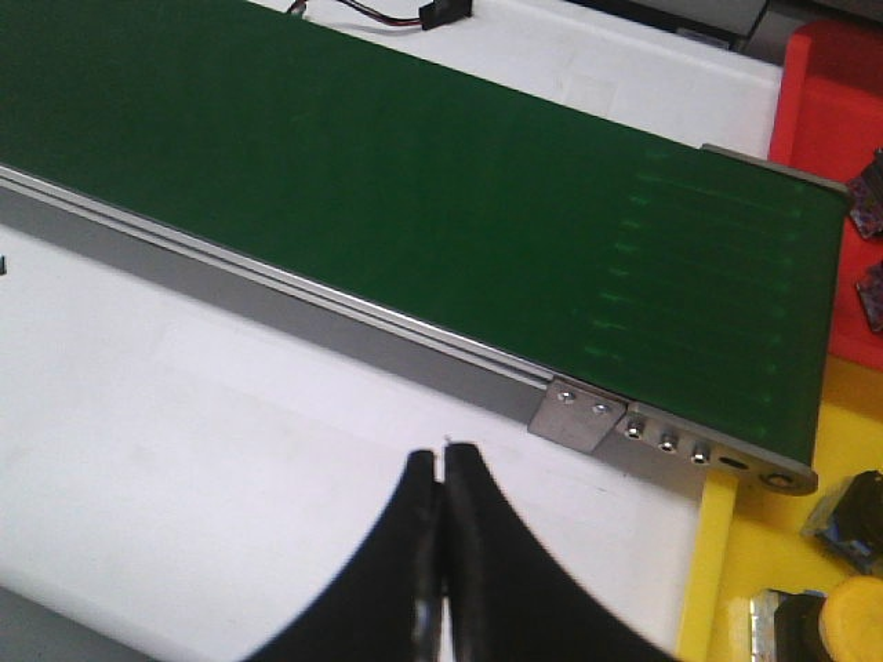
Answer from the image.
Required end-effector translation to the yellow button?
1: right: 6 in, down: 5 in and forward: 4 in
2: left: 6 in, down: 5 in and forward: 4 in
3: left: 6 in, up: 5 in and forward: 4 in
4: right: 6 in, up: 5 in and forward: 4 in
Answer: 1: right: 6 in, down: 5 in and forward: 4 in
